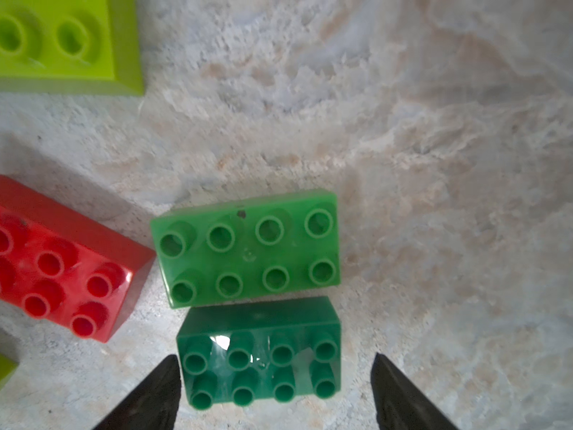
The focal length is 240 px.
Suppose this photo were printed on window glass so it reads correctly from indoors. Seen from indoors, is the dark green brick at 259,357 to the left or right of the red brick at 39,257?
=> Right
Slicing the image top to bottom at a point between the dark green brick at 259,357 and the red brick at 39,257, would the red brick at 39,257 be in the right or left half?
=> Left
